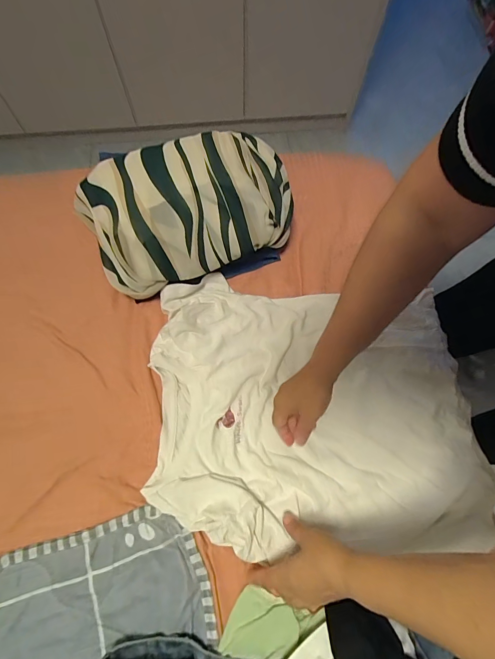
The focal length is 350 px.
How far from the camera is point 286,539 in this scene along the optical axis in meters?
0.481

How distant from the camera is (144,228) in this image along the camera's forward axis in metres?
0.541

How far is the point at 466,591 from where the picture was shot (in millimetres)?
270

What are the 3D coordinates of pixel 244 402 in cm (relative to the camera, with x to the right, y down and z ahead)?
(-0.5, 12.0, 57.3)

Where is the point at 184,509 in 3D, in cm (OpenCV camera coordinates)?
(-9.0, 25.5, 50.0)

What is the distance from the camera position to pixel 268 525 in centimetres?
49.1

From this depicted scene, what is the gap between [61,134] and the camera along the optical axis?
58.94 inches

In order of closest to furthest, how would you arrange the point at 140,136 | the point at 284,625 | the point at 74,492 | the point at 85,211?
the point at 284,625 < the point at 74,492 < the point at 85,211 < the point at 140,136

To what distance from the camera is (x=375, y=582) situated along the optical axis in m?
0.335

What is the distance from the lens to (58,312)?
0.634 meters

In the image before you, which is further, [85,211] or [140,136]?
[140,136]

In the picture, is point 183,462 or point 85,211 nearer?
point 183,462

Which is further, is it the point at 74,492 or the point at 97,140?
the point at 97,140

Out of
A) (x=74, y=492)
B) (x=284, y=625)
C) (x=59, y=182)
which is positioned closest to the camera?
(x=284, y=625)

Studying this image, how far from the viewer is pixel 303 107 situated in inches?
51.71

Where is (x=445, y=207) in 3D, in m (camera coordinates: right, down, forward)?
(0.173, -0.107, 0.299)

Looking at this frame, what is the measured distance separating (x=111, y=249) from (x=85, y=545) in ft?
1.455

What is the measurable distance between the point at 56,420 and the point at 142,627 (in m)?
0.321

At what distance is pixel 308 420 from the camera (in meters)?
0.460

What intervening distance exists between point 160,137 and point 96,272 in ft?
3.850

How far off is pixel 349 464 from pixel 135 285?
1.453 feet

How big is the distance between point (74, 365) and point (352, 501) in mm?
504

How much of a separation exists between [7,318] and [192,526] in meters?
0.488
